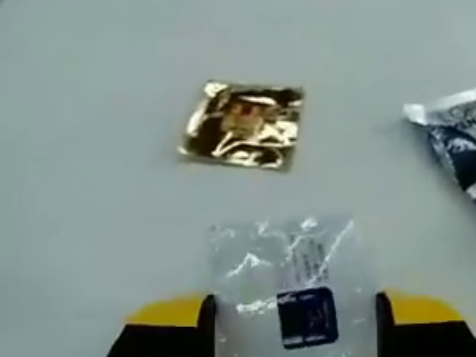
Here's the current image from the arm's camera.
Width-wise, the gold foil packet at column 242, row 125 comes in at 65 mm.
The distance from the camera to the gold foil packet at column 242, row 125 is 194 mm.
